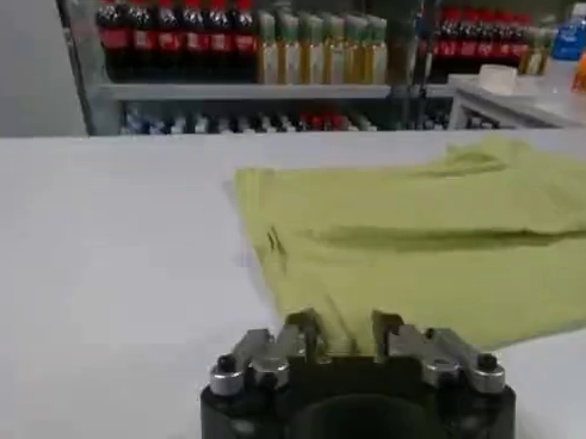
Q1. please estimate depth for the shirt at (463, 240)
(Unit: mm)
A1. About 331 mm from the camera.

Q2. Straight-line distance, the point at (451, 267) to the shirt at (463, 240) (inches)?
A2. The distance is about 1.8 in.

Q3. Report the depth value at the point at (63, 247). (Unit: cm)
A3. It's about 32.0 cm away.

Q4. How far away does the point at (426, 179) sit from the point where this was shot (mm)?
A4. It's 450 mm away.

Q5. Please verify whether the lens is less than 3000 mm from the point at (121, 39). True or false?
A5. True

